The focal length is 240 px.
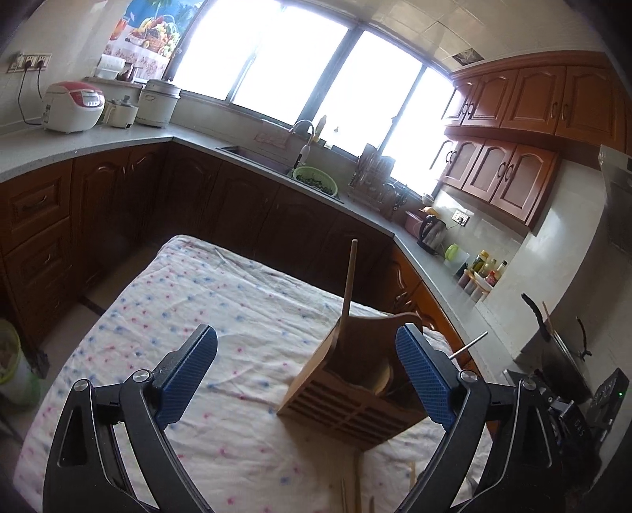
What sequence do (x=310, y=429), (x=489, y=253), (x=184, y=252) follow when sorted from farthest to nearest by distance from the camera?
(x=489, y=253)
(x=184, y=252)
(x=310, y=429)

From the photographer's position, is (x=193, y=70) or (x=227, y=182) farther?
(x=193, y=70)

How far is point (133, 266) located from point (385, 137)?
6.827ft

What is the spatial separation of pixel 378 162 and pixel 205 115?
54.44 inches

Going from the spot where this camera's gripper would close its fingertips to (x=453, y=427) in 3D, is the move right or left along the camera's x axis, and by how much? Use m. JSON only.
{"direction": "right", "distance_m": 0.042}

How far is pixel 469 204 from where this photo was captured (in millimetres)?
1491

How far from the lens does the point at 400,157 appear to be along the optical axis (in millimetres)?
1857

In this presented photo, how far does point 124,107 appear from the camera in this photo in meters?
0.788

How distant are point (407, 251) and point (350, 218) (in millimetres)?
365

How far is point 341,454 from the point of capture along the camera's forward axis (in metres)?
0.240

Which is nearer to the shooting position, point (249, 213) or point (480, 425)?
point (480, 425)

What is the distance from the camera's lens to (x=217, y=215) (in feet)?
4.411

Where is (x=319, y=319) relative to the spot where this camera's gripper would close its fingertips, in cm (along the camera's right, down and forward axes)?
(3.1, 8.5, 33.9)

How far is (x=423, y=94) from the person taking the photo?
62.64 inches

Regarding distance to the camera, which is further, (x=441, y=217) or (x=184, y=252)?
(x=441, y=217)

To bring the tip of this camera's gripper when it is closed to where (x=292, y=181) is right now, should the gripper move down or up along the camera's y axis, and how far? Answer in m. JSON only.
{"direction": "up", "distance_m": 0.451}

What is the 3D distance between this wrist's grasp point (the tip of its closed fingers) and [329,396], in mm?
148

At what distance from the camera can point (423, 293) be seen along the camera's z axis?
3.098 ft

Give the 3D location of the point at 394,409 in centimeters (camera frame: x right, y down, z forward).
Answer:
(9.6, 15.9, 21.0)

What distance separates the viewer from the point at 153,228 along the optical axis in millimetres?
1383

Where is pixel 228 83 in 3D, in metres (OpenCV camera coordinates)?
(-0.630, -1.475, 1.587)

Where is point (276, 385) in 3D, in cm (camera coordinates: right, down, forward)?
(-3.8, 17.4, 30.3)

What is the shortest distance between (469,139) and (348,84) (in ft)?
3.441

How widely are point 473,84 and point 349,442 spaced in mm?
2126

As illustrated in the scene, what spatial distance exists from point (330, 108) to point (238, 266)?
177.0cm

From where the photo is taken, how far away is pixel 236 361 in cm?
30.8

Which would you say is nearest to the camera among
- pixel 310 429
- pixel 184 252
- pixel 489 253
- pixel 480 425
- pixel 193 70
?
pixel 480 425
